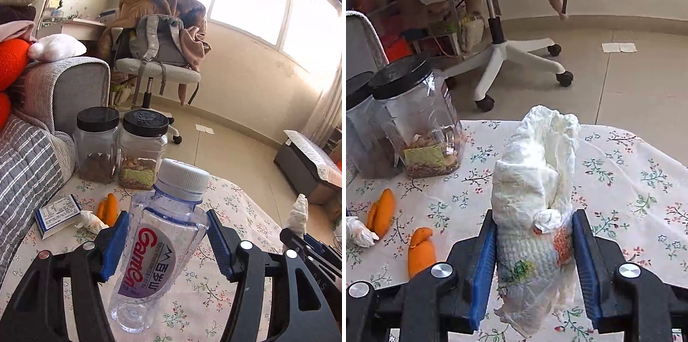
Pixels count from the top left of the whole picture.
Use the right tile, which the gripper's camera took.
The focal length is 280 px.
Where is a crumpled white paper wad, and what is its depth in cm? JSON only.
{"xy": [533, 212], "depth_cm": 10.1}
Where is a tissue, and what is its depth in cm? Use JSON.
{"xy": [357, 233], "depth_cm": 29.9}
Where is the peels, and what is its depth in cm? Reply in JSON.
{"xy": [382, 212], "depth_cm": 33.3}
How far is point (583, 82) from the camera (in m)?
1.070
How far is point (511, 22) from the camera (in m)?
1.669
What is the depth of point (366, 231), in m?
0.305
